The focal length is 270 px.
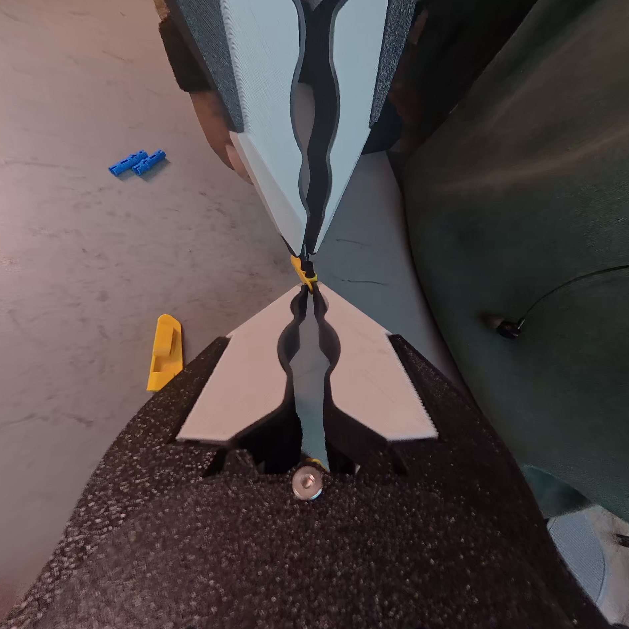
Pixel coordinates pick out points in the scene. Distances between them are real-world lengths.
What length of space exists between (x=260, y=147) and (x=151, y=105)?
14.3cm

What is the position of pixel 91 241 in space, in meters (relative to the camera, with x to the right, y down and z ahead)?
(-0.113, -0.037, 0.136)

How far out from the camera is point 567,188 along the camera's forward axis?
0.547 feet

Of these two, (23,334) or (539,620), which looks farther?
(23,334)

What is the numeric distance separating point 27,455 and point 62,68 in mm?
213

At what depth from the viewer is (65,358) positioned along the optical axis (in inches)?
4.55

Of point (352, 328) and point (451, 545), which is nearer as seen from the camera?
point (451, 545)

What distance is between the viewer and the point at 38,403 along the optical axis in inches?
4.22

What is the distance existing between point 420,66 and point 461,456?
431 millimetres

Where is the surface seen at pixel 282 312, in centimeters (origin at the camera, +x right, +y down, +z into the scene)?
(-1.3, -0.1, 10.9)

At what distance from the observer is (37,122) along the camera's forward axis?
0.143 metres

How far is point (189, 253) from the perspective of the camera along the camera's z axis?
0.158 meters

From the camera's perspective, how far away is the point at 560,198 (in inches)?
6.69

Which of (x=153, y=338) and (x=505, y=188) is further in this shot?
(x=505, y=188)

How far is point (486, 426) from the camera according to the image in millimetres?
67

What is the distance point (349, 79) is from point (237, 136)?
5.0 centimetres

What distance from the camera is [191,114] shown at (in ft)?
0.634

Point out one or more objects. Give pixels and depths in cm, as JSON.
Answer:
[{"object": "grey tabletop", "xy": [82, 270], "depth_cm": 13.0}, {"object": "dark green upholstery", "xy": [530, 201], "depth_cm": 18.2}]
